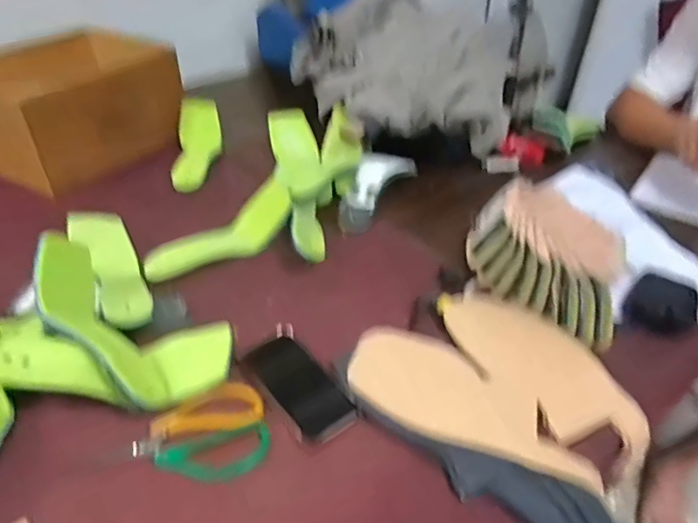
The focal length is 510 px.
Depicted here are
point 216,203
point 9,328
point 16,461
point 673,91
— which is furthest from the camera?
point 673,91

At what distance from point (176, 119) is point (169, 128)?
0.025m

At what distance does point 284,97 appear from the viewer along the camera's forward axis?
4.341 feet

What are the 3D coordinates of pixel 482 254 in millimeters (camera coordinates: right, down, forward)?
(176, -9, 679)

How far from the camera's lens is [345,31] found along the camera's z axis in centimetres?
104.4

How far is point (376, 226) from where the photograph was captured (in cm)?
81.7

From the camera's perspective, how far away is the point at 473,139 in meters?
0.894

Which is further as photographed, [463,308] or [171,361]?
[463,308]

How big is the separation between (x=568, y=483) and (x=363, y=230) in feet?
1.484

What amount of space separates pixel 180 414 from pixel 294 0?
105.7 centimetres

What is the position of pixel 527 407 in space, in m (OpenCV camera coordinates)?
(0.195, 0.159, 0.559)

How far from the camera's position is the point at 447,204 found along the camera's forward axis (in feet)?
2.847

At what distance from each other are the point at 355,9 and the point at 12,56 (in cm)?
62.0

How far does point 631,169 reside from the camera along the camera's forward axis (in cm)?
101.6

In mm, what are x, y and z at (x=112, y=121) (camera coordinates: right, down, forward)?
(-410, -243, 889)

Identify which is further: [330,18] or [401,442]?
[330,18]

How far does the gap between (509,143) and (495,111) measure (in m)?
0.172

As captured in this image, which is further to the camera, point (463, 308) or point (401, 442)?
point (463, 308)

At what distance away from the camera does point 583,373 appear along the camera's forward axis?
1.867ft

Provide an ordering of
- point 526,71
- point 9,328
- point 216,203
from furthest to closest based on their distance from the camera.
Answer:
point 526,71 > point 216,203 > point 9,328

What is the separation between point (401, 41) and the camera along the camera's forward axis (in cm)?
108.4

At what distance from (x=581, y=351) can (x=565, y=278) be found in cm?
8.4

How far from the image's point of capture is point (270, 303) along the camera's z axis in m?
0.662
